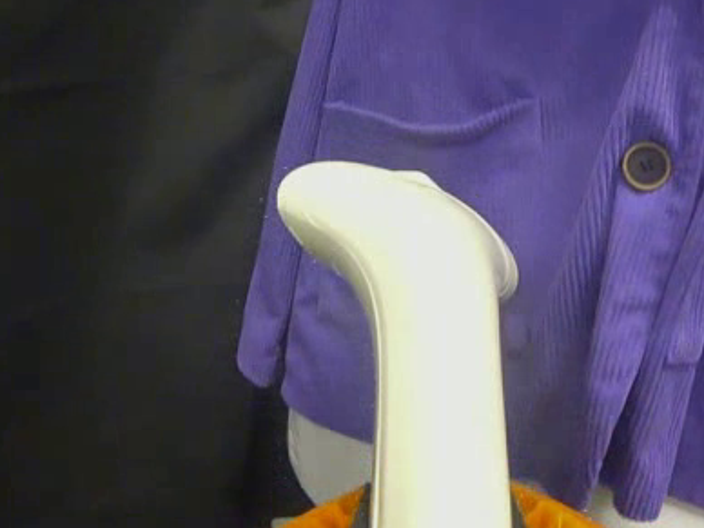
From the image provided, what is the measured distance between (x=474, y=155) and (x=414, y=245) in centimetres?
13.3

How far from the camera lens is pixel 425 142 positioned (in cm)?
27.9

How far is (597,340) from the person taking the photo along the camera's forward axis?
0.227 metres

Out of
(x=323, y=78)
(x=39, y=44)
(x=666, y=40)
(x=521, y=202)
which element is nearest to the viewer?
(x=666, y=40)

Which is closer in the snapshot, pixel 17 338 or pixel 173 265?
pixel 17 338

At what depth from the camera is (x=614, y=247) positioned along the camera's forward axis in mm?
226

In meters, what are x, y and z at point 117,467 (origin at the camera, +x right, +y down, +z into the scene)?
(-0.408, 0.393, 0.903)

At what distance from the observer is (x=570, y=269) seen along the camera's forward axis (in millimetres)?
248

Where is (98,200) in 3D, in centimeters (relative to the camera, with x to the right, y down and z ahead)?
(-34.5, -9.3, 75.0)

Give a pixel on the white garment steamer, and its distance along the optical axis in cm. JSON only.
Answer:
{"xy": [429, 430], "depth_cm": 11.5}

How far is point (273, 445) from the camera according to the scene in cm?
108.9

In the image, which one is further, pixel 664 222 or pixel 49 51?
pixel 49 51

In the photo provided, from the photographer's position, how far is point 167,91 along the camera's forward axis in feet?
2.470

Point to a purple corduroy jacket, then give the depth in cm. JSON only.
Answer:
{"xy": [635, 104], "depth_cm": 21.5}

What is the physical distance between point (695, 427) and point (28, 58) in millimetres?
768

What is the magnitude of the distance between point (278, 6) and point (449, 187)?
2.190 feet

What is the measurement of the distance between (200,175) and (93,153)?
0.165m

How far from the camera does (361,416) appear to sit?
32.8 cm

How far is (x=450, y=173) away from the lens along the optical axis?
275mm
